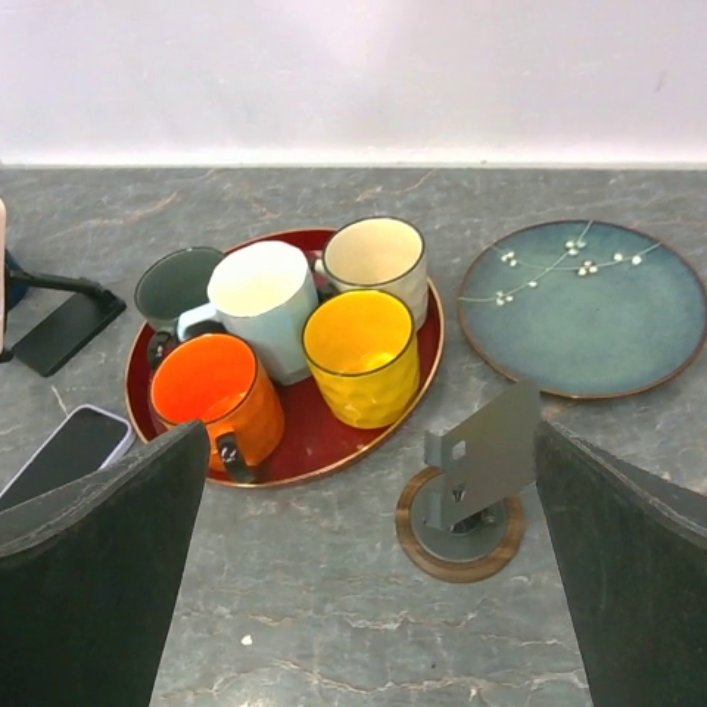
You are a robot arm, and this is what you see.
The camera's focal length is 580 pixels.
> Judging by the photo, is the grey phone stand at (475, 472) more to the left or more to the right than the yellow mug at (361, 354)?
right
> Considering only the image's vertical axis, to reach the grey phone stand at (475, 472), which way does the yellow mug at (361, 354) need to move?
down
> Using the grey phone stand at (475, 472) as the anchor, which vertical direction in the image is the cream mug at (376, 258)? Answer up or down.
up
> Would getting the grey phone stand at (475, 472) to the cream mug at (376, 258) involve moving it closer to the camera or farther from the camera?
farther
> To reach the yellow mug at (361, 354), which is stationary, would the grey phone stand at (475, 472) move closer to the camera or farther from the camera?
farther
